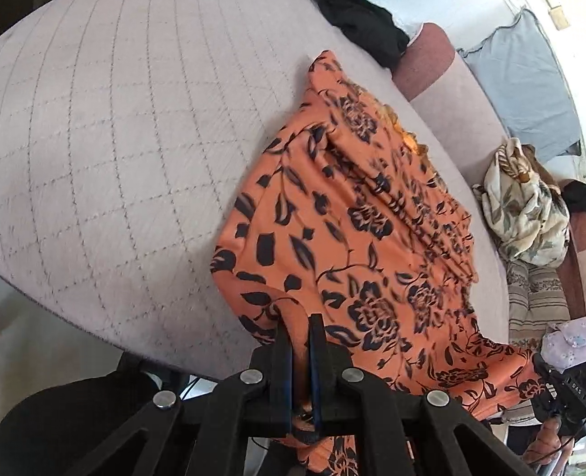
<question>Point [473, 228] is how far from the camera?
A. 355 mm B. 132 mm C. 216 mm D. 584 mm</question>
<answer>D</answer>
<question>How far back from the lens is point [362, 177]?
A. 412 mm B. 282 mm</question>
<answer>B</answer>
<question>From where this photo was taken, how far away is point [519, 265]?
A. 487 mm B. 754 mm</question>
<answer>B</answer>
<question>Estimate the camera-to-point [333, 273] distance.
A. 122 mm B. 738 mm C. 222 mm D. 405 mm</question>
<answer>C</answer>
